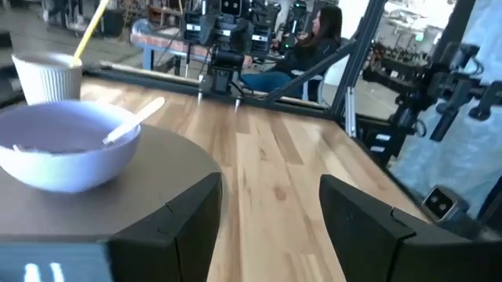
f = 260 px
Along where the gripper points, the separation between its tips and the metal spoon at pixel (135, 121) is 23.1 cm.
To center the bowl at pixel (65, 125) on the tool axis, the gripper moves 26.8 cm left and 3.9 cm down.
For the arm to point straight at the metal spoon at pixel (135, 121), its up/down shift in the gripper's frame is 3.2 cm down.
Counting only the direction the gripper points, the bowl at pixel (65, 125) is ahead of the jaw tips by 23.5 cm.
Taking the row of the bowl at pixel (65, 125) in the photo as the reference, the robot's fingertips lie below it.
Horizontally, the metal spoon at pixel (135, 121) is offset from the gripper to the left.
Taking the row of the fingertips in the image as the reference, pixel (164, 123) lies above it.
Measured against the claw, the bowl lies left.
